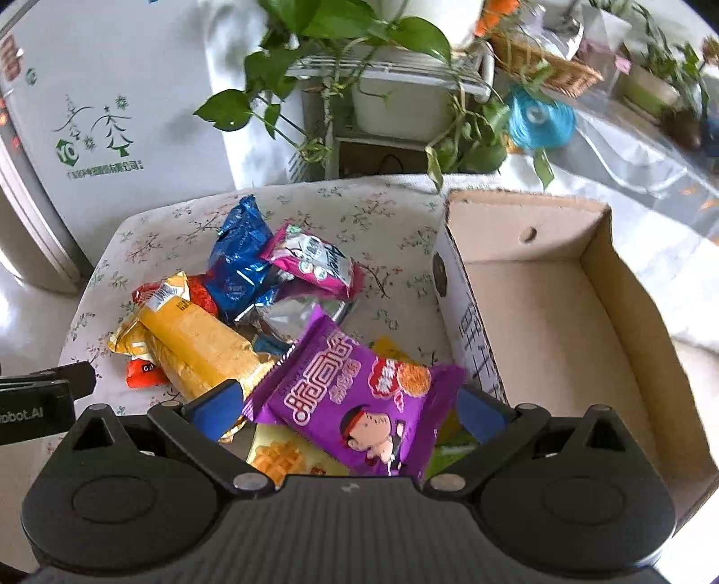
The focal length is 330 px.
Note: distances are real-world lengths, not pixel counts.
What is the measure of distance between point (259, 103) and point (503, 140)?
1.076ft

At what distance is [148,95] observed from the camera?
289mm

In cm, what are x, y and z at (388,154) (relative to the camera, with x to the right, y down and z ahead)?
(9.7, -38.3, 77.7)

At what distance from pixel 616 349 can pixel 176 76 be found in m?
0.542

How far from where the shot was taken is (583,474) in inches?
1.90

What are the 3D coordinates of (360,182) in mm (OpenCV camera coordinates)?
(13, -162, 416)

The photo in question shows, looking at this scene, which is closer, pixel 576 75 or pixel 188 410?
pixel 188 410

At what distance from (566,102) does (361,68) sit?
0.295 metres

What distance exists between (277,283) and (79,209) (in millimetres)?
555

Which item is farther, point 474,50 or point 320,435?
point 474,50

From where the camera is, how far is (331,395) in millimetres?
189

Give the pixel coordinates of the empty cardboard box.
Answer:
[562, 324]

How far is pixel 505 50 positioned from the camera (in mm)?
327

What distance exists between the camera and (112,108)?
30.1 centimetres

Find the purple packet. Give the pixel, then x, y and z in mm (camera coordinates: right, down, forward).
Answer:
(360,400), at (6, 53, 185)

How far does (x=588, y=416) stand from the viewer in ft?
0.227

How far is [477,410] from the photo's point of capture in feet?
0.339

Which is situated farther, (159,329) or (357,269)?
(357,269)

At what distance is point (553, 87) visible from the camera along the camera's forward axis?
13.96 inches
